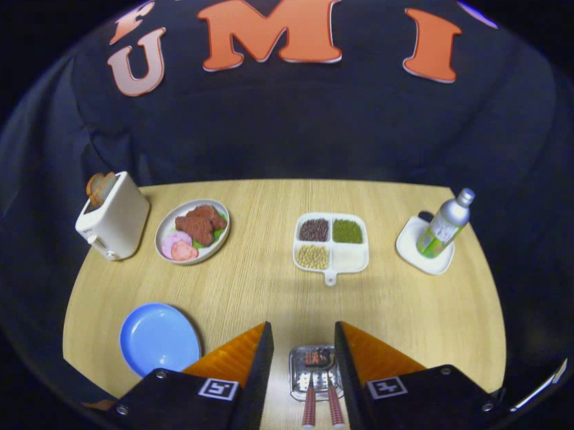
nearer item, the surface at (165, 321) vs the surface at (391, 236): The surface at (165, 321).
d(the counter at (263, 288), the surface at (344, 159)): 465mm.
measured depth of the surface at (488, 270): 356mm.
